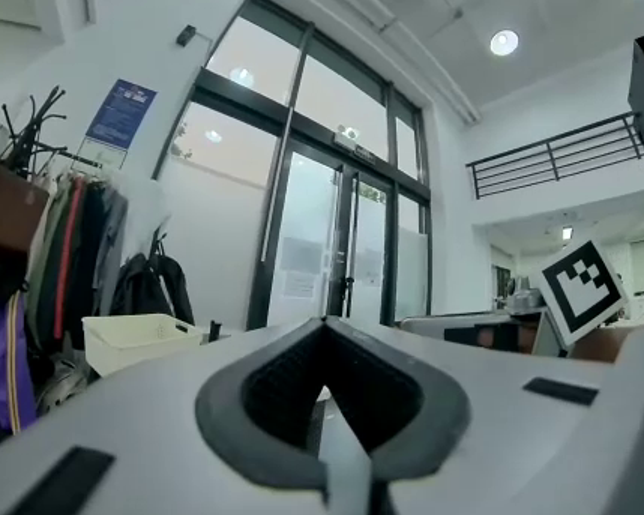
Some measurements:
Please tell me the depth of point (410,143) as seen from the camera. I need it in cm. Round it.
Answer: 342 centimetres
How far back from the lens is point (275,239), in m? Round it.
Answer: 1.90 metres
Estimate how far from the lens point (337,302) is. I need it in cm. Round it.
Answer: 228 centimetres
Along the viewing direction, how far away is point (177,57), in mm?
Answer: 1054 millimetres
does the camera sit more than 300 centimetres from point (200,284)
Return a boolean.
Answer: False
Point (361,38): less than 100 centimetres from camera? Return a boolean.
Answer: False
